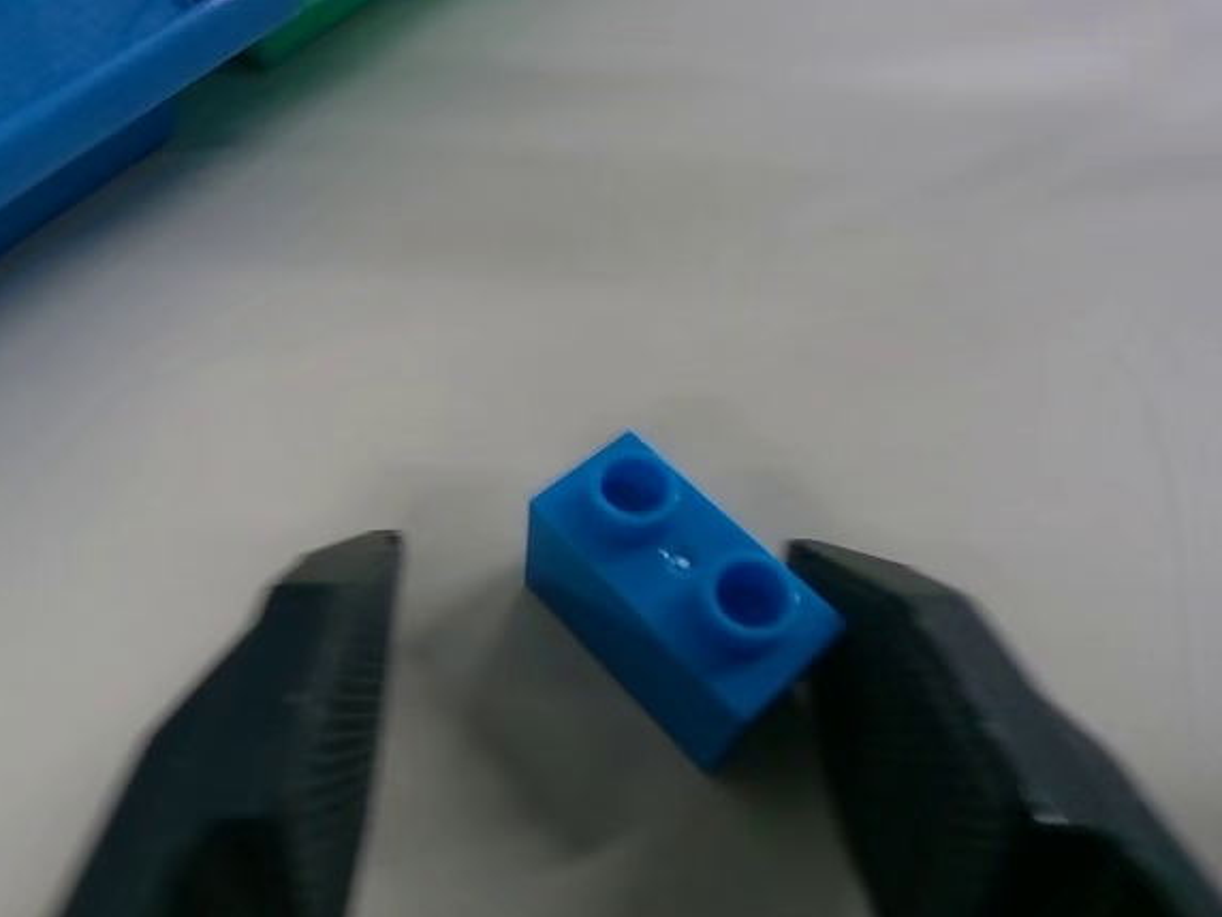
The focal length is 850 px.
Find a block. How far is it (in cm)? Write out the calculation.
Position in the image: (682, 593)
Opposite edges: (548, 488), (775, 695)
Span in pixels = sqrt((775 - 548)^2 + (695 - 488)^2) = 307 px
Real span ≈ 3.2 cm
Depth = focal length * real span / span in pixels = 850 * 3.2 / 307 = 8.9 cm
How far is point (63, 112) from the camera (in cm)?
11.5
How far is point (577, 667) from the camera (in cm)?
10.1
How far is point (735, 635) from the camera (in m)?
0.080
